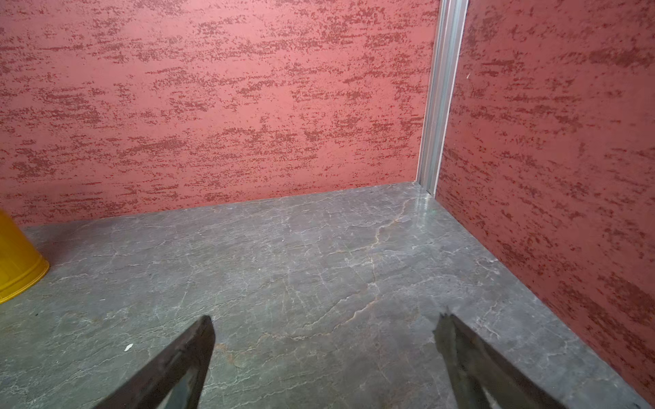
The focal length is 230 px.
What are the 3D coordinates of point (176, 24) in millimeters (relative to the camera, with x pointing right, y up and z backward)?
(-229, 254, -355)

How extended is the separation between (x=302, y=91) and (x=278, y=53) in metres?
0.07

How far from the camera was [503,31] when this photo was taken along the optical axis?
1.020 ft

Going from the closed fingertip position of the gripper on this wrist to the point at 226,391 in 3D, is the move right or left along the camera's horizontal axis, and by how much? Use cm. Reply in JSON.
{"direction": "left", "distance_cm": 8.7}

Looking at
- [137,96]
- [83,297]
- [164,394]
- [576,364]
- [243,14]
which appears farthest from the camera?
[137,96]

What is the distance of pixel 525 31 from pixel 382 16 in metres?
0.21

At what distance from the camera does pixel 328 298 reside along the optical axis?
0.902ft

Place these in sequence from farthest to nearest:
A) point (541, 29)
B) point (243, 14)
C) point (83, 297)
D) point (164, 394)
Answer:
point (243, 14) → point (83, 297) → point (541, 29) → point (164, 394)

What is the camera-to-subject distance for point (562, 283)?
0.27 m

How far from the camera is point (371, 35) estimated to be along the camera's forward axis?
39.9 cm

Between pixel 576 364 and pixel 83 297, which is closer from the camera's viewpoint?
pixel 576 364

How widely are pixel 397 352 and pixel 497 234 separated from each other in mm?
256

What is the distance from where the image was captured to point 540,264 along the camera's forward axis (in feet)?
0.96

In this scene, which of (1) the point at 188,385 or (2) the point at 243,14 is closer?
(1) the point at 188,385

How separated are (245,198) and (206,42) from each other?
0.878 feet

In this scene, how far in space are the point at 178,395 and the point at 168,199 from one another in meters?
0.49

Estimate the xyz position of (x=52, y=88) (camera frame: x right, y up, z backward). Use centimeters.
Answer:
(-44.4, 17.0, -37.3)

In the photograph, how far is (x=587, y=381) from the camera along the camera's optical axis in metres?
0.19

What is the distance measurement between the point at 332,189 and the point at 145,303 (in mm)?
364

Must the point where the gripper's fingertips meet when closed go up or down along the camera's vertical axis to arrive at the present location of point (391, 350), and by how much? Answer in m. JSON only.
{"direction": "down", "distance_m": 0.084}

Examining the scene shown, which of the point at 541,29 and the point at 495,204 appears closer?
the point at 541,29

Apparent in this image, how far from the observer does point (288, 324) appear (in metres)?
0.25

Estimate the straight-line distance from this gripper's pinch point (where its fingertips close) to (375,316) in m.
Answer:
0.18

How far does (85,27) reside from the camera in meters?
0.34

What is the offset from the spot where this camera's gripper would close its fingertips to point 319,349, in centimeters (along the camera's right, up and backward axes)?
(-0.5, -8.7, -13.1)

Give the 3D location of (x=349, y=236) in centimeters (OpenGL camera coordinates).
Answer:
(4.0, -5.5, -36.9)

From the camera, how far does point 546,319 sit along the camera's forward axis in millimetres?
232
